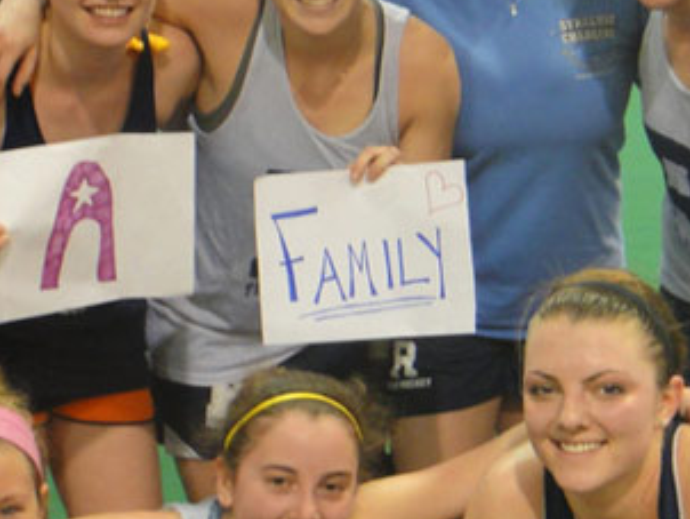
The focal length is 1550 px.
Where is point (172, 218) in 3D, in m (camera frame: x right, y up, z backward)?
(-0.33, 0.08, -2.96)

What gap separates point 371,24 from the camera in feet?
9.79

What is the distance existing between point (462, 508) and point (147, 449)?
729 millimetres

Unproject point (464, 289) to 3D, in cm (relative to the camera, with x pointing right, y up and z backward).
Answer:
(23, -6, -299)

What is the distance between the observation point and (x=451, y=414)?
3152 millimetres

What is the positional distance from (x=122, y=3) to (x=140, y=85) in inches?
7.7

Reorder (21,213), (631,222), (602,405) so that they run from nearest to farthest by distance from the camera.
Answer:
(602,405), (21,213), (631,222)

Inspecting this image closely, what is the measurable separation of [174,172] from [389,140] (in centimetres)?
42

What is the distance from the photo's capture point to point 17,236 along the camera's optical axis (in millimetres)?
2839

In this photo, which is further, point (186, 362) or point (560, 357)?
point (186, 362)

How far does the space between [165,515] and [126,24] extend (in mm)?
878

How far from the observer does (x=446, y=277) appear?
2988mm

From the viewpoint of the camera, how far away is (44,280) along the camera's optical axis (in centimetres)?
291

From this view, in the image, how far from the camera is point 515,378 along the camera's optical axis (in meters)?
3.23

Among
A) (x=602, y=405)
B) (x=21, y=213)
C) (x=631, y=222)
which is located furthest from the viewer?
(x=631, y=222)

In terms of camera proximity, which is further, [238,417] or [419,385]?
[419,385]

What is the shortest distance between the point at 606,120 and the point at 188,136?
2.79 ft

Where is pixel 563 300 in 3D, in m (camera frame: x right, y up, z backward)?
(0.34, -0.06, -2.42)

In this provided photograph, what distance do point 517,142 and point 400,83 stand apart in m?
0.28

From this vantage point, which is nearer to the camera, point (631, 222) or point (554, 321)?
point (554, 321)

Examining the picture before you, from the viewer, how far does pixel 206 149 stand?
3.04 meters

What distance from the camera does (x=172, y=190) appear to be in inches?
116

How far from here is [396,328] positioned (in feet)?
9.80
